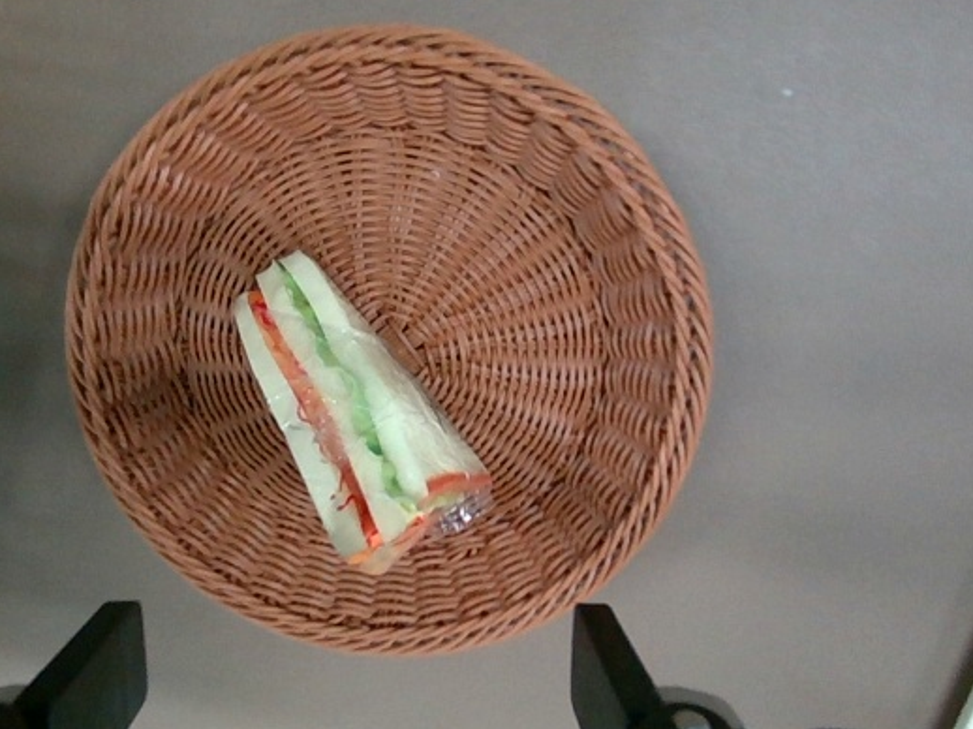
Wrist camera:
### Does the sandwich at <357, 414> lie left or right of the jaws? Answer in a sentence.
To line up with the sandwich at <357, 414>, the gripper must shift left.

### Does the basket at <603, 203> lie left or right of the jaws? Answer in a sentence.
To line up with the basket at <603, 203>, the gripper must shift right.

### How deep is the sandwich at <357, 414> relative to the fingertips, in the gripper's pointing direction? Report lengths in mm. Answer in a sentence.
Moving straight along its axis, the tool tip reaches the level of the sandwich at <357, 414> after 134 mm.

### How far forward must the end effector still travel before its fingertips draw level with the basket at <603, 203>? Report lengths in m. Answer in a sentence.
The remaining forward travel before the fingers are even with the basket at <603, 203> is 0.166 m.

